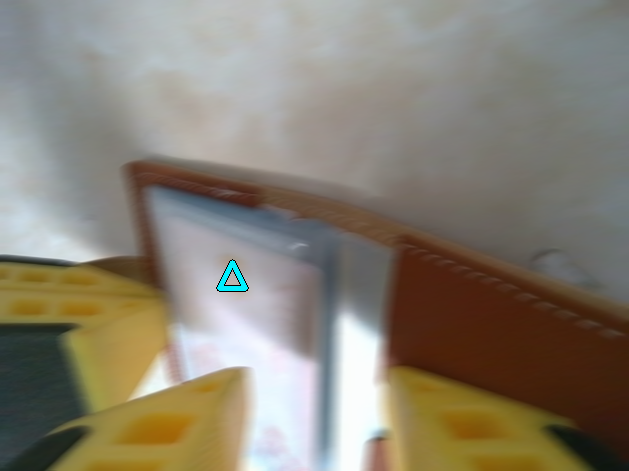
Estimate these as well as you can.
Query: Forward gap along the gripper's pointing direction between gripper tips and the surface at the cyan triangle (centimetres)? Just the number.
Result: 2.6
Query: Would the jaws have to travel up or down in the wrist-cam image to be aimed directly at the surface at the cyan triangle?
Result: up
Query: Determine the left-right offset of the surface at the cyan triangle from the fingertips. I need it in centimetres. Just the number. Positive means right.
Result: -2.4
